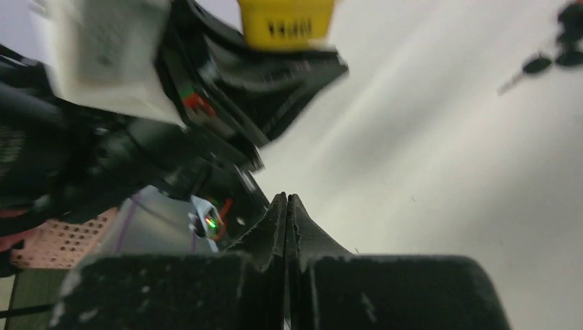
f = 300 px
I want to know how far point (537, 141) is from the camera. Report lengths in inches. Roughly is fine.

It's 11 inches away.

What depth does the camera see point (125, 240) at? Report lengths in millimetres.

The camera is 714 millimetres from point (125, 240).

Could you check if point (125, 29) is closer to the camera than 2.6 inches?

No.

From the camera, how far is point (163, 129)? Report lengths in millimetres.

Approximately 161 millimetres.

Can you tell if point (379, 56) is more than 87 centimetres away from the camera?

No.

